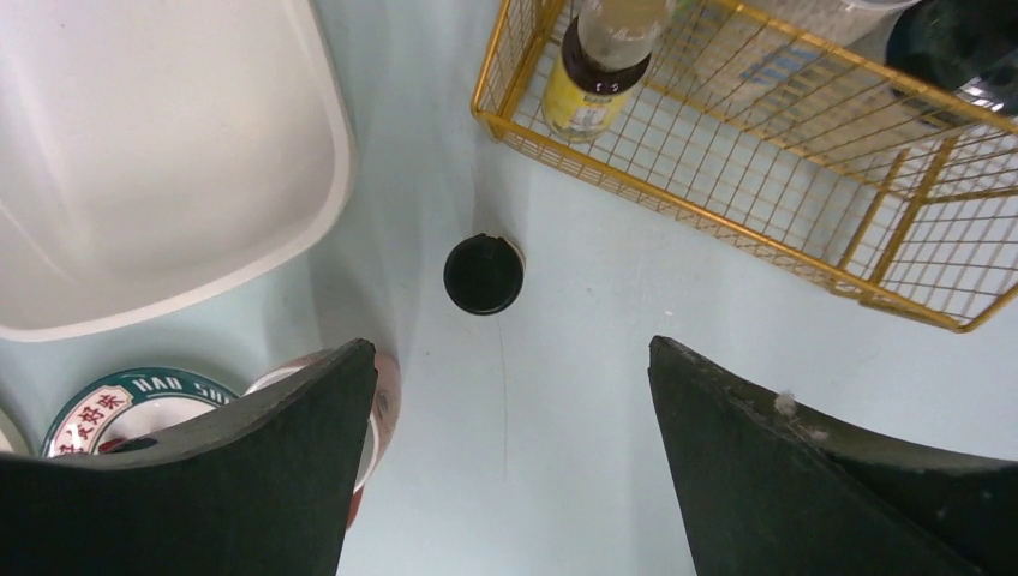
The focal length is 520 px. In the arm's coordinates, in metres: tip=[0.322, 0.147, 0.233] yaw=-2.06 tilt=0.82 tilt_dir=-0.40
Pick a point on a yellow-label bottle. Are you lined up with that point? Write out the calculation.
Yellow-label bottle: at (588, 90)
Spot straight below the gripper: (541, 293)
Offset right in the image ≈ 0.025 m
Offset up in the image ≈ 0.095 m
Image right, in the arm's axes = (cos(yaw), sin(yaw)) = (cos(-2.06), sin(-2.06)) = (-0.470, -0.883)
Image up, in the arm's axes = (-sin(yaw), cos(yaw)) = (0.883, -0.470)
Move = offset right × image right + offset up × image up = 0.025 × (-0.470, -0.883) + 0.095 × (0.883, -0.470) = (0.072, -0.067) m
New position = tip + move = (0.322, 0.147) + (0.072, -0.067) = (0.394, 0.080) m
Length of the move = √(0.072² + (-0.067)²) = 0.098 m
Lined up (within 0.02 m)? 0.098 ≥ 0.02, so no
